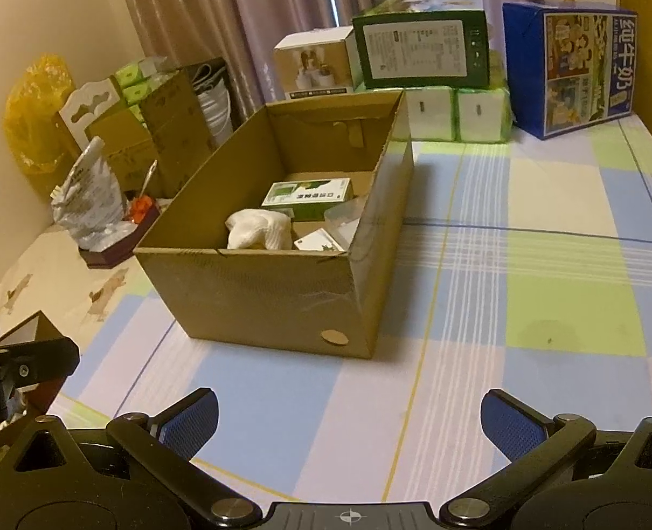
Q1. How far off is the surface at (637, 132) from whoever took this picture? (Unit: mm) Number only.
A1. 562

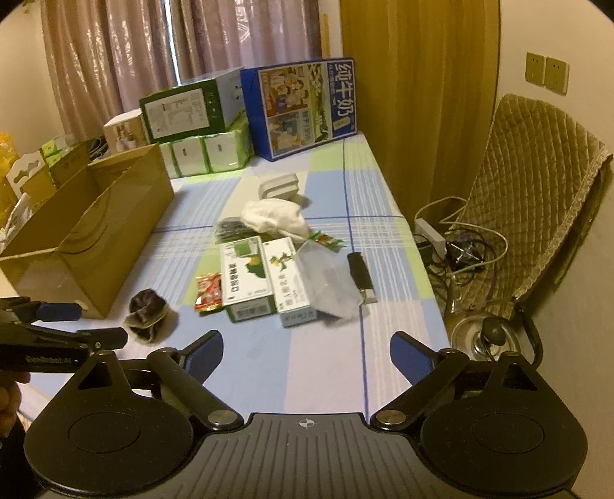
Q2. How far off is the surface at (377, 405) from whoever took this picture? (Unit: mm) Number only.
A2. 235

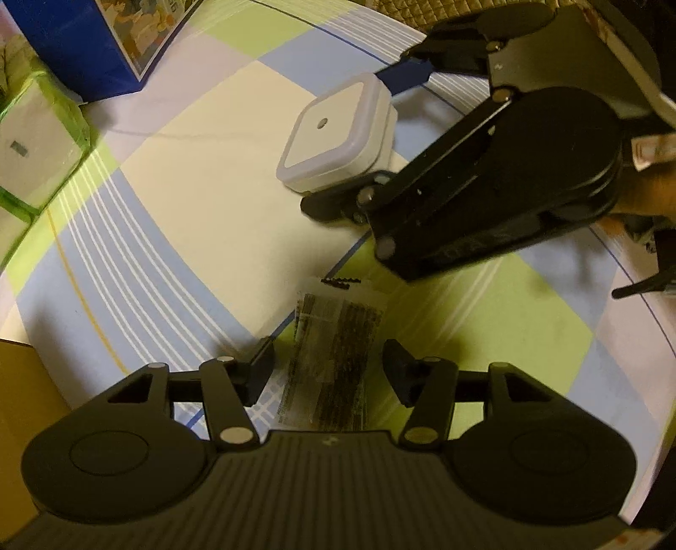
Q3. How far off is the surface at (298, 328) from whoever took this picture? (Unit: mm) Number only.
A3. 147

